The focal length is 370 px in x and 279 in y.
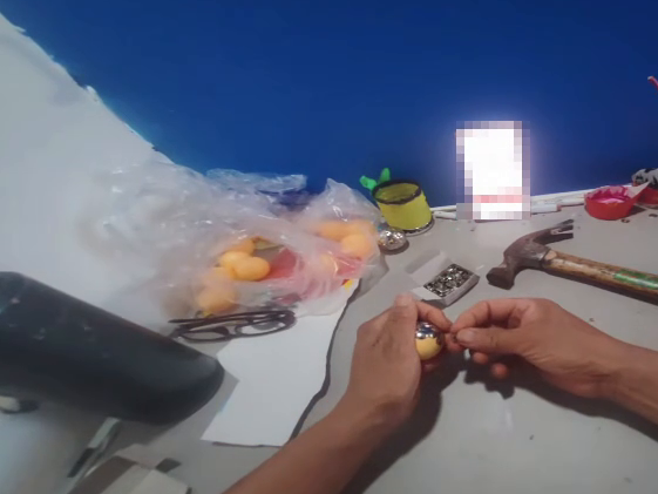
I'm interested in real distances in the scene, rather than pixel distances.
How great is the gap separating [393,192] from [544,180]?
0.675 feet

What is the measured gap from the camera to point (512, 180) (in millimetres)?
432

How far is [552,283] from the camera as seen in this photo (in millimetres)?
344

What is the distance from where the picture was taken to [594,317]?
0.298 meters

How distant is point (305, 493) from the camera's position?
0.861 ft

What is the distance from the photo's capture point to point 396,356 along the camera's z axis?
0.260 metres

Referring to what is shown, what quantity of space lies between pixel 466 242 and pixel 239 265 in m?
0.297

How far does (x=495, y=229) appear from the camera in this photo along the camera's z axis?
0.456 meters

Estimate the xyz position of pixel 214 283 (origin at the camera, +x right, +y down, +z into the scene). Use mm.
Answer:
(-127, 58, 523)

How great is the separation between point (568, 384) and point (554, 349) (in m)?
0.039

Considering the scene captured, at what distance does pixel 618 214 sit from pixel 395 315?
34.1 cm

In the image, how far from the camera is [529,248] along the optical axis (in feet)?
1.223

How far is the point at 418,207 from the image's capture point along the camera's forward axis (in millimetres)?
482

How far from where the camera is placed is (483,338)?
25.7cm

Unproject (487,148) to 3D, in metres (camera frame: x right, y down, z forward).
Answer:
(0.192, -0.167, 0.429)

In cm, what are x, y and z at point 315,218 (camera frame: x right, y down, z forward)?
(-1.3, -4.9, 50.3)

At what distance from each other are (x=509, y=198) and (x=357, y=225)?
203mm

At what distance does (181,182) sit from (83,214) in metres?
0.095
